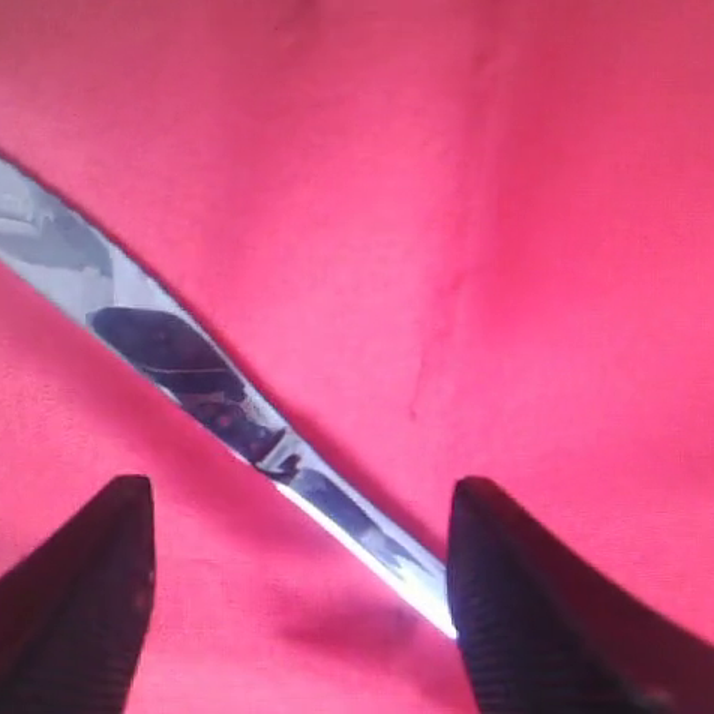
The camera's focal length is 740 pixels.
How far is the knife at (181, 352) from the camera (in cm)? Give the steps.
Physical size: about 1.5 cm
Edges: (155, 384), (202, 328)
Apparent size = sqrt((202 - 155)^2 + (384 - 328)^2) = 73 px
Depth = focal length * physical size / apparent size = 740 * 1.5 / 73 = 15.2 cm
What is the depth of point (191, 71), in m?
0.144
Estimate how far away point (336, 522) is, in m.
0.151
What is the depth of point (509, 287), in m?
0.150
